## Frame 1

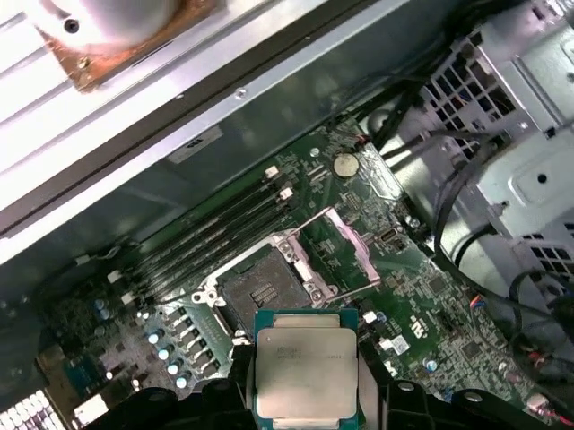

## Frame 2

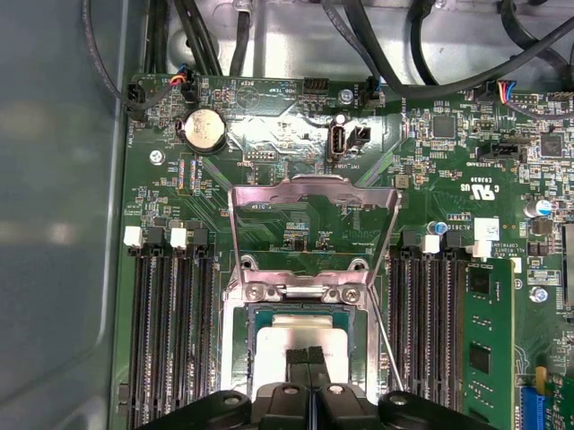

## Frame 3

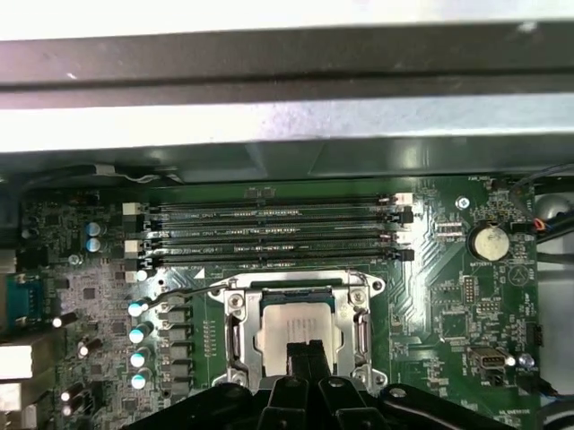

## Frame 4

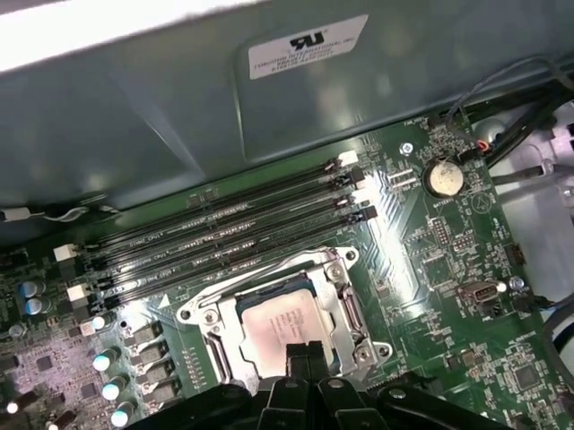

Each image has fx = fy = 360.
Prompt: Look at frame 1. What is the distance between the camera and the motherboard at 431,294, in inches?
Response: 11 inches

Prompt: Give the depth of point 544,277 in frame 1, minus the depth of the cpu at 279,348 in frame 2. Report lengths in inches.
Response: 5 inches

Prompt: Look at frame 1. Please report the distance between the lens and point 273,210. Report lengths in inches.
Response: 11 inches

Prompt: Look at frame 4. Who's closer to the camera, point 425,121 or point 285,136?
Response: Point 285,136

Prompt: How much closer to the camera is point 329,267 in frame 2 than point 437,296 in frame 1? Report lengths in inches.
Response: 4 inches

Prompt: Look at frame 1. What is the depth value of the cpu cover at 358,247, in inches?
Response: 11 inches

